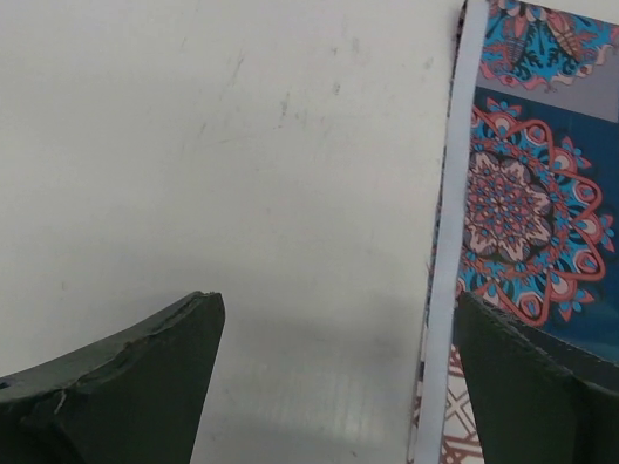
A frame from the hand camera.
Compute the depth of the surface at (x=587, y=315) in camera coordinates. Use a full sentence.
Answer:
The range from the camera to the surface at (x=587, y=315) is 18.2 cm.
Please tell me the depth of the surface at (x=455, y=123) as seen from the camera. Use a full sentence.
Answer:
By my estimate, the surface at (x=455, y=123) is 21.0 cm from the camera.
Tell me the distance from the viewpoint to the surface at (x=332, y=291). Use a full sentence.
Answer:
The range from the camera to the surface at (x=332, y=291) is 18.1 cm.
